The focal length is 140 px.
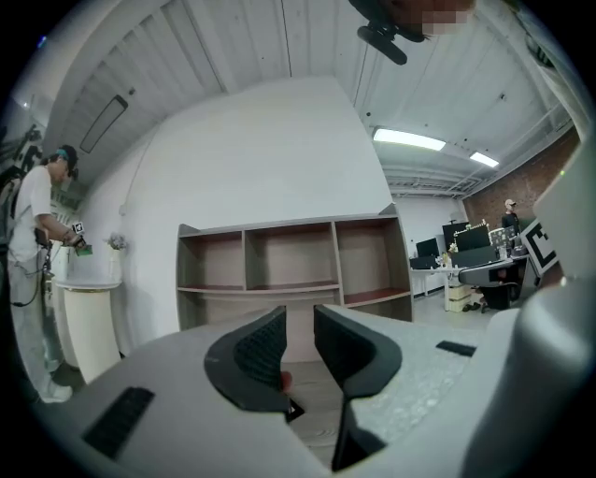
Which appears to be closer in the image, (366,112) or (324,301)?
(324,301)

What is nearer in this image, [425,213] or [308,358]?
[308,358]

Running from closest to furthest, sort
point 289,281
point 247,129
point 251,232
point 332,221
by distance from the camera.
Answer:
point 332,221
point 251,232
point 289,281
point 247,129

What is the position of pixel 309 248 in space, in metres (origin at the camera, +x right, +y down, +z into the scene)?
(0.049, 0.039, 0.586)

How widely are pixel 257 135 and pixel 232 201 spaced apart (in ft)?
1.57

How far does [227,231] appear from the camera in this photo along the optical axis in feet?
1.59

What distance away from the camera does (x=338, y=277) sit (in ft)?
1.40

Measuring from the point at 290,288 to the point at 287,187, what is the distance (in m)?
0.46

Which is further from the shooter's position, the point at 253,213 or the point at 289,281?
the point at 253,213

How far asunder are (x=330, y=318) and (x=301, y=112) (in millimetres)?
1159

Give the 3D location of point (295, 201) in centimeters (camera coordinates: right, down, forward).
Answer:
(-1.1, -17.2, 63.6)

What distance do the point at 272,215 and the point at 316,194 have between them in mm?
227

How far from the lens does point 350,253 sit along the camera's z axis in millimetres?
567

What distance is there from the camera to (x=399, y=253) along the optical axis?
0.46 metres

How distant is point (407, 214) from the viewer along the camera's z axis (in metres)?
3.26

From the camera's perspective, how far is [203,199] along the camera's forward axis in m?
0.68

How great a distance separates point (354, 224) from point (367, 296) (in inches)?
10.66

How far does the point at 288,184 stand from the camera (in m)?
0.66

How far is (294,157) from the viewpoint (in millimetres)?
691

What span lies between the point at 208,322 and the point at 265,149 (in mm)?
946

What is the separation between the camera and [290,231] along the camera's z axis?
548 millimetres

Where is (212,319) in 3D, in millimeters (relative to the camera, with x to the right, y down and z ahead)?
(-390, 368, 540)

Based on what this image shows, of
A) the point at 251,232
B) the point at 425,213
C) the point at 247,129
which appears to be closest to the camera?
the point at 251,232
